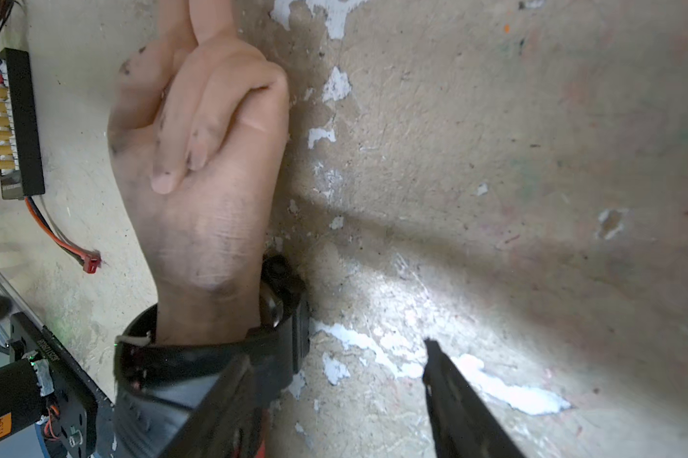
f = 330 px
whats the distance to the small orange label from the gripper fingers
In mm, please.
406 mm
